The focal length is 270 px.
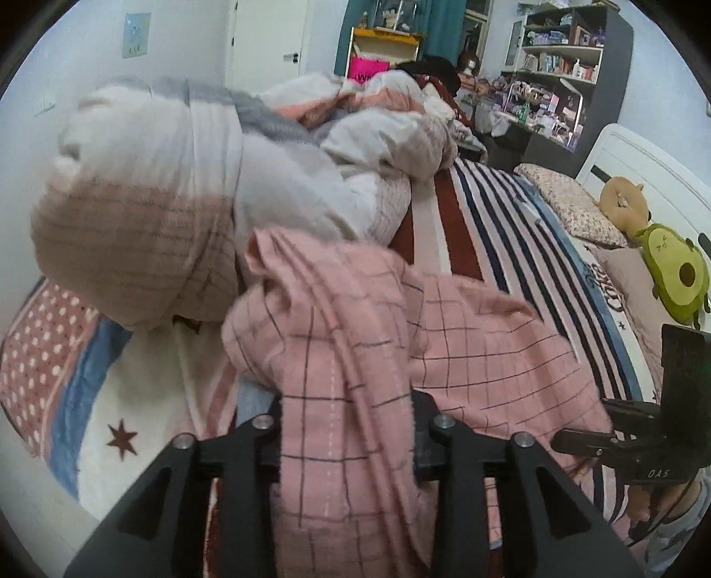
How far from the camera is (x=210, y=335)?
331 millimetres

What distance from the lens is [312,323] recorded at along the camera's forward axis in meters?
0.09

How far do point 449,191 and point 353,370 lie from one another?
2.802ft

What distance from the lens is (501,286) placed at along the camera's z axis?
1.636 ft

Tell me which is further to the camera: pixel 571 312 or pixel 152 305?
pixel 571 312

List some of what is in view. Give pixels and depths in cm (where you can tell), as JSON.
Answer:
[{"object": "headboard", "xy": [640, 160]}, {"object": "pants", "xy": [356, 356], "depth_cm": 8.5}, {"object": "quilt", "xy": [178, 187], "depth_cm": 17.0}, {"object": "brown plush", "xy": [622, 200]}, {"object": "avocado plush", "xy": [676, 276]}]

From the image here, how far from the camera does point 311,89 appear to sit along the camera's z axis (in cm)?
42.2

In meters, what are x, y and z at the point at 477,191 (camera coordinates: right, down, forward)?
(0.445, -0.383, 0.844)

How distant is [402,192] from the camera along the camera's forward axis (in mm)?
555

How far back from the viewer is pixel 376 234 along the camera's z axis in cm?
37.2

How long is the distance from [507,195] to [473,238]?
0.49 metres

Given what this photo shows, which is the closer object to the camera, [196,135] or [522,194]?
[196,135]

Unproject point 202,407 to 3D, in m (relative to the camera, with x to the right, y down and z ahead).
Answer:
(-0.177, 0.128, 0.266)

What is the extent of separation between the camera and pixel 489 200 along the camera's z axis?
814 millimetres

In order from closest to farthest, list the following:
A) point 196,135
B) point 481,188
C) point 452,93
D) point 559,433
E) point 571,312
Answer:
point 559,433
point 196,135
point 571,312
point 481,188
point 452,93

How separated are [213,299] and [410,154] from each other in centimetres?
50.9

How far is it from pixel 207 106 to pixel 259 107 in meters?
0.08

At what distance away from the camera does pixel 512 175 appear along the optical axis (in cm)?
112.0
